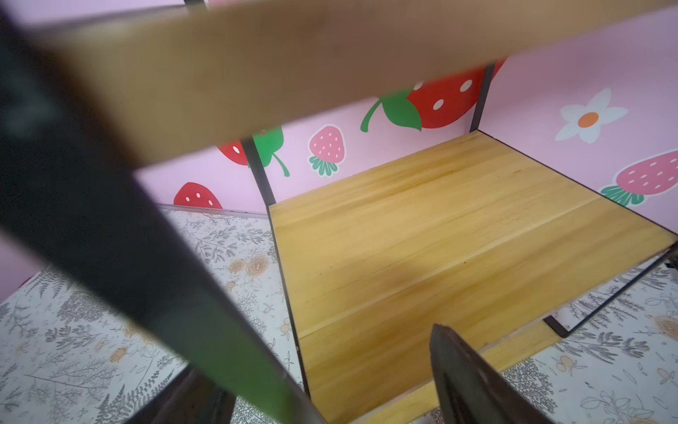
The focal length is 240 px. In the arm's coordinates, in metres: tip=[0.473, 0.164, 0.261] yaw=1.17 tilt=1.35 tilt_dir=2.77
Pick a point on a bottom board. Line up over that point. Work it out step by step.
Bottom board: at (440, 239)
Where the gripper would land: (354, 399)
Gap right in the picture ~ 0.083 m
Gap up in the picture ~ 0.105 m
Picture right, in the arm's axes = (cos(yaw), sin(yaw)) = (cos(1.17), sin(1.17)) = (0.390, 0.921)
Picture up, in the arm's axes = (-sin(yaw), cos(yaw)) = (-0.921, 0.390)
Move = gap right * picture right + gap up * picture up = 0.083 * (0.390, 0.921) + 0.105 * (-0.921, 0.390) = (-0.064, 0.117) m
New position = tip + move = (0.473, 0.164) + (-0.064, 0.117) = (0.409, 0.281) m
Distance to move = sqrt((-0.064)**2 + 0.117**2) = 0.133 m
Lined up already (within 0.02 m)? 0.133 >= 0.02, so no
